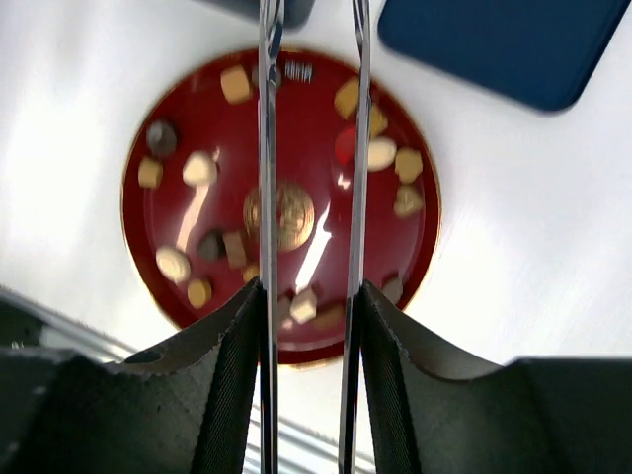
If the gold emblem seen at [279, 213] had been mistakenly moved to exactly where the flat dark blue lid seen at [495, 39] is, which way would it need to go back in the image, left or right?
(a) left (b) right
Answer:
a
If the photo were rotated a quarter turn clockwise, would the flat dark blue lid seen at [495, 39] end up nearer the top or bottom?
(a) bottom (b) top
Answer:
a
